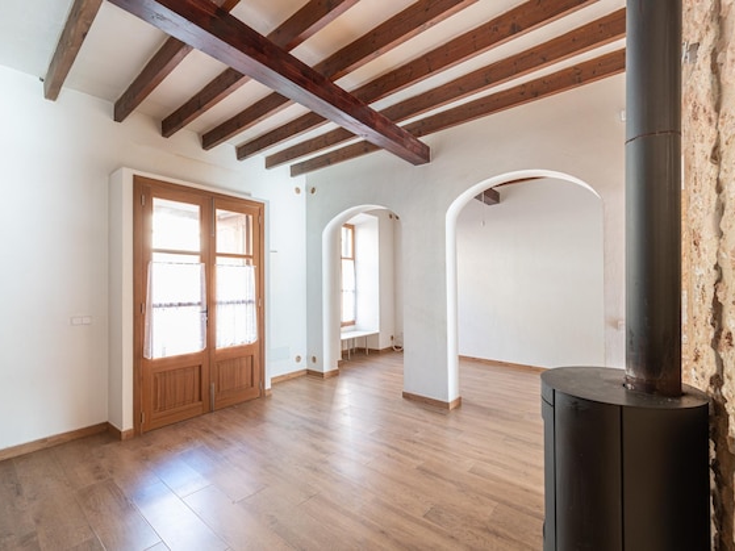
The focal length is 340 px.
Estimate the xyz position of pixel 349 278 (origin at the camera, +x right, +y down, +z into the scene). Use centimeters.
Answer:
(-44, 6, 787)

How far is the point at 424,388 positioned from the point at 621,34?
372 centimetres

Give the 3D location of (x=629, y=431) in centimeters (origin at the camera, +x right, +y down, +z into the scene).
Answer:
(80, 48, 109)

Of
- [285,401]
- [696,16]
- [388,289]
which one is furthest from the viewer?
[388,289]

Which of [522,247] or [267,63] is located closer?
[267,63]

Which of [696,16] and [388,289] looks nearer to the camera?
[696,16]

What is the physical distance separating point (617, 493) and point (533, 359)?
5.34 meters

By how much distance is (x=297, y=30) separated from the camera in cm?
233

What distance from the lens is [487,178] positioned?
12.7 feet

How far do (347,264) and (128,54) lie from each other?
5549 mm

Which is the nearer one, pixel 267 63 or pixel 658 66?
pixel 658 66

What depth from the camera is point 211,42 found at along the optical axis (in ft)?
6.87

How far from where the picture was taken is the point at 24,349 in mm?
2978

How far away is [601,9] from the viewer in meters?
2.39

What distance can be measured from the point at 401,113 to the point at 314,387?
12.4ft

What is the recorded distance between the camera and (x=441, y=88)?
3284mm

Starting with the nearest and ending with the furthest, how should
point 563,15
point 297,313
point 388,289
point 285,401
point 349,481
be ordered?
point 563,15 → point 349,481 → point 285,401 → point 297,313 → point 388,289

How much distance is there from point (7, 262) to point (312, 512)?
3359 mm

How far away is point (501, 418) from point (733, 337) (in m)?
3.23

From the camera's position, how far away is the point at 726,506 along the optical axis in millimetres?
1057

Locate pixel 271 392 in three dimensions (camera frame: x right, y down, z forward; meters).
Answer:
(-1.34, 1.62, 4.69)

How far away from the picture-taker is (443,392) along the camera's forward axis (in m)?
4.15

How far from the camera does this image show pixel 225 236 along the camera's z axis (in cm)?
422
